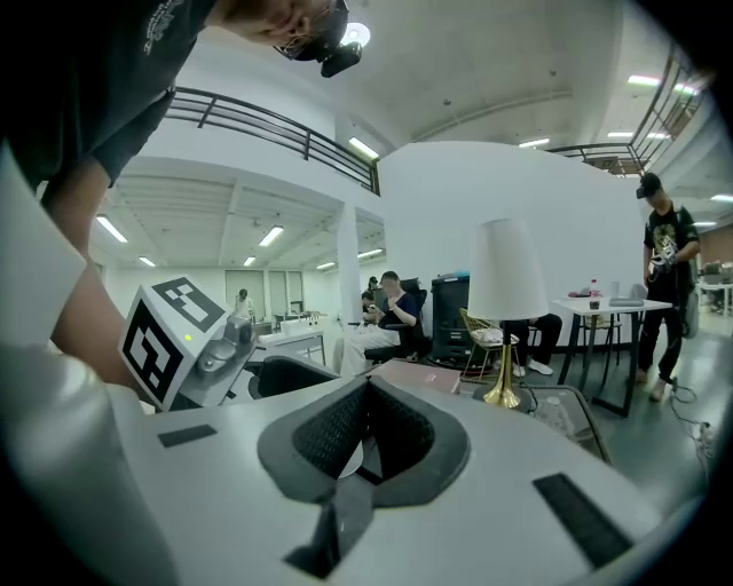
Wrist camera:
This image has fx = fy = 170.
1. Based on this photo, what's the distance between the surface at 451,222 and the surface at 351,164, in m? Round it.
around 2.27 m
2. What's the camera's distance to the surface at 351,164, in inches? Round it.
around 117 in
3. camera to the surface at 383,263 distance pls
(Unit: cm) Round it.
around 540 cm
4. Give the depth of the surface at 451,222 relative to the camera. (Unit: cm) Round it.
around 229 cm
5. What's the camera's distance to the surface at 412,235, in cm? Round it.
around 271 cm
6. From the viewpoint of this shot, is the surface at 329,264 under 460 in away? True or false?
true
